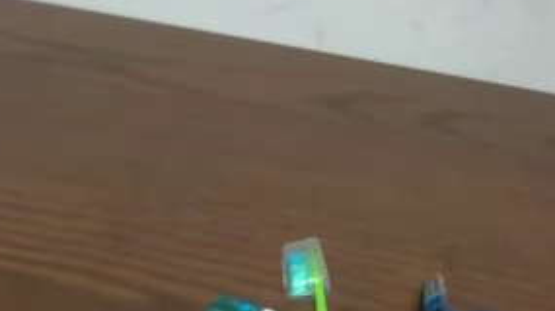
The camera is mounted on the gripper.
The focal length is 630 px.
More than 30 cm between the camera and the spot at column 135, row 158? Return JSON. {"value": true}
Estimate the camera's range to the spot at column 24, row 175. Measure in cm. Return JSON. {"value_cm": 41.0}
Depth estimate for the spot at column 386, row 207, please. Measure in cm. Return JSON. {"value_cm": 41.2}
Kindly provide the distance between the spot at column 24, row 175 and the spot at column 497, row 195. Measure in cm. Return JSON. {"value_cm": 30.9}
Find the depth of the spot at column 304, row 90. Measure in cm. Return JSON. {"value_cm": 54.1}
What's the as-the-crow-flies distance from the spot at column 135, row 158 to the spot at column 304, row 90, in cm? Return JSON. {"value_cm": 16.8}
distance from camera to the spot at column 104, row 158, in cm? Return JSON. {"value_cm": 43.1}
